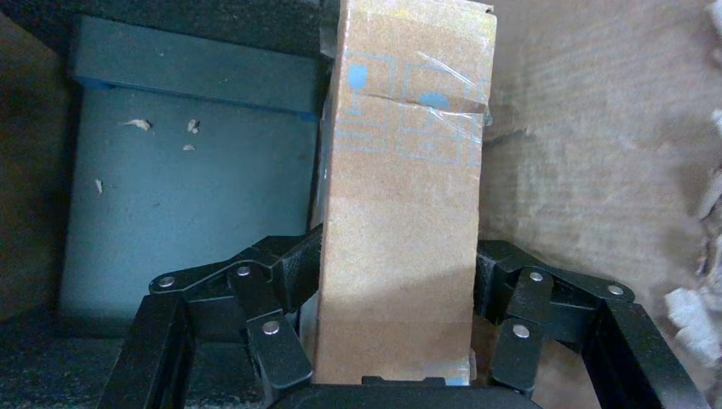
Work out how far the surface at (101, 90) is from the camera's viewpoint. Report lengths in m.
0.27

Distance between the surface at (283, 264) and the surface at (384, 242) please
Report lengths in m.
0.03

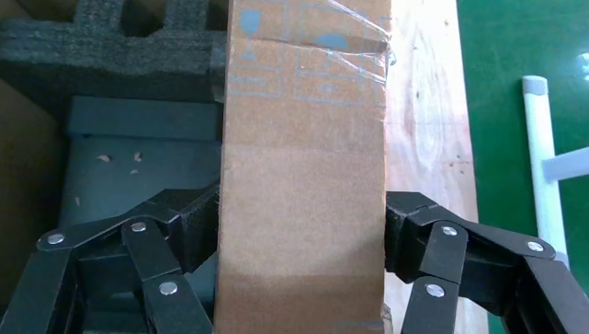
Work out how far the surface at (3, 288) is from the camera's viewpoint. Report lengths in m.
0.38

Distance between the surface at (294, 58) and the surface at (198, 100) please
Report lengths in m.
0.32

